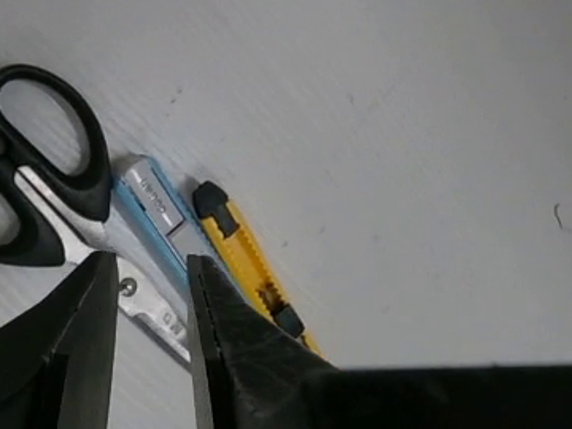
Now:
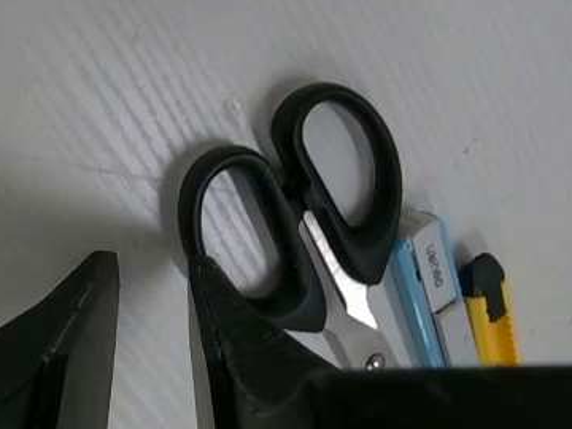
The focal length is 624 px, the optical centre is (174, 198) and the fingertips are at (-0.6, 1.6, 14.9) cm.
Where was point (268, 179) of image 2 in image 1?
out of view
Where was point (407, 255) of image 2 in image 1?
[125, 190]
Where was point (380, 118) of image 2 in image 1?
[70, 86]
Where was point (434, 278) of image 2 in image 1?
[156, 206]
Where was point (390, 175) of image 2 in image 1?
[92, 130]
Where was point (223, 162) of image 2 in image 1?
out of view
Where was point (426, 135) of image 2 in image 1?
[127, 94]
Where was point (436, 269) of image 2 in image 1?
[155, 198]
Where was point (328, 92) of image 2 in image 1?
[13, 72]
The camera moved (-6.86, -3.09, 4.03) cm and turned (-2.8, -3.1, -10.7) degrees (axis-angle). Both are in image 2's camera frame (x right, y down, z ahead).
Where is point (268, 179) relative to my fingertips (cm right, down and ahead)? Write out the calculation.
Match in image 1: out of view, so can't triangulate
Depth by eye ~ 15.2 cm
Right of the camera = (x - centre x) * depth / focal length = (268 - 174) * 15.2 / 624 = 2.3 cm
Down from the camera = (y - centre y) * depth / focal length = (179 - 198) * 15.2 / 624 = -0.5 cm
Offset = (right, down, depth) - fingertips = (2.3, -0.5, 15.2) - (-0.6, 1.6, 14.9) = (2.9, -2.1, 0.3) cm
Would closing now pinch that exact spot? no
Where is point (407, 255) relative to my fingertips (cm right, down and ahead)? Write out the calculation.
Match in image 1: (125, 190)
Lens distortion: small
With the camera's turn undone = (125, 190) rotated by (2.8, 3.1, 10.7) degrees = (164, 154)
Disparity in x = 164 - 407 = -243 px
Pixels from centre = 164 - 174 = -10 px
Depth = (focal length * move right - pixels from centre * move ahead) / disparity = (624 * (-6.86) - (-10) * 4.03) / (-243) = (-4280.64 - (-40.3)) / (-243) = -4240.34 / (-243) = 17.4 cm
Right of the camera = (x - centre x) * depth / focal length = (407 - 174) * 17.4 / 624 = 6.5 cm
Down from the camera = (y - centre y) * depth / focal length = (255 - 198) * 17.4 / 624 = 1.6 cm
Offset = (right, down, depth) - fingertips = (6.5, 1.6, 17.4) - (-0.6, 1.6, 14.9) = (7.1, 0.0, 2.5) cm
Would closing now pinch that exact spot? no
